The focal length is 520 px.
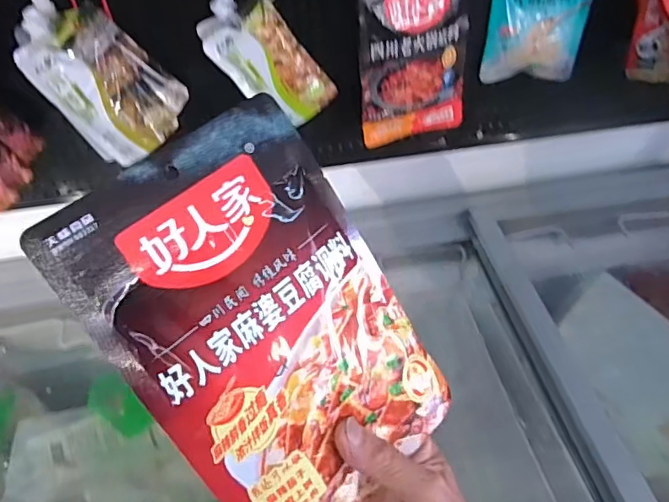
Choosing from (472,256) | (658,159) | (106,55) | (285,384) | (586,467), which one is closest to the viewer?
(285,384)

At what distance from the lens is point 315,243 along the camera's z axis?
0.319 meters

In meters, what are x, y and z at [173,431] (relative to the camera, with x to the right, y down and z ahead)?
(-0.086, 0.095, 0.283)

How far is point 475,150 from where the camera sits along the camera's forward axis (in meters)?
0.899

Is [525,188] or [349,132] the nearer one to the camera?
[349,132]

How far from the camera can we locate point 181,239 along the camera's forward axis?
285 mm

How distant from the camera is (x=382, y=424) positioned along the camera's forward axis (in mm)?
342

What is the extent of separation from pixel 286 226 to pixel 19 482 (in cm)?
55.7

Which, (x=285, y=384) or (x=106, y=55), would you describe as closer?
(x=285, y=384)

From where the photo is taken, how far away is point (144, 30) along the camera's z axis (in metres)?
0.691

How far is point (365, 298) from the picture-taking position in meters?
0.338

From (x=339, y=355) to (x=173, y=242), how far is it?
0.391 ft

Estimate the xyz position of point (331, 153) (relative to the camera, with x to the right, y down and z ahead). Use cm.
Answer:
(-0.5, -15.0, 79.1)

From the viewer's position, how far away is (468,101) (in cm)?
76.5

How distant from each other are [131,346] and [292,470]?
0.382ft

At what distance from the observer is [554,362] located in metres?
0.697

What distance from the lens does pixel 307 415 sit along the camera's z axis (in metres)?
0.310

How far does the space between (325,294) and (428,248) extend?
0.619 m

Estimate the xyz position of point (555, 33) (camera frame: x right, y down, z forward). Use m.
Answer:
(0.290, -0.287, 0.681)

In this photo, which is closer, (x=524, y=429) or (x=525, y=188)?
(x=524, y=429)

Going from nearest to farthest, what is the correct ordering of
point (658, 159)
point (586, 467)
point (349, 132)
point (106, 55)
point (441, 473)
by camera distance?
1. point (441, 473)
2. point (106, 55)
3. point (586, 467)
4. point (349, 132)
5. point (658, 159)

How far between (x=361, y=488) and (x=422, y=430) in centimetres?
5.4

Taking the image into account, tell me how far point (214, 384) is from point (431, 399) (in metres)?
0.151
